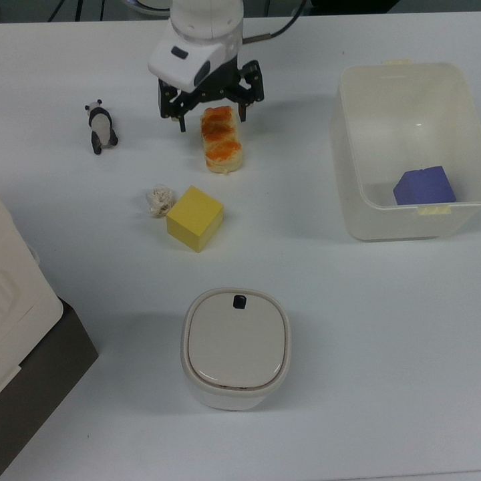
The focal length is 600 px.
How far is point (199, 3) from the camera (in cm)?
64.9
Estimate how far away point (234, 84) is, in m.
0.83
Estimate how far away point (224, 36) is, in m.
0.70
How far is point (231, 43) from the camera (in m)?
0.72
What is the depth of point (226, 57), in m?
0.73
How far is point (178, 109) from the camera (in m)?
0.85
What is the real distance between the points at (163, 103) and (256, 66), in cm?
13.8
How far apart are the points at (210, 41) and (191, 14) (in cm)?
4.1
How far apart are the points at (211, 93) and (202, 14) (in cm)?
17.3
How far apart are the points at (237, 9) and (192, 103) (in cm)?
17.5
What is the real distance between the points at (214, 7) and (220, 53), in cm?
6.8
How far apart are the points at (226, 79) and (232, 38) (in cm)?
7.4
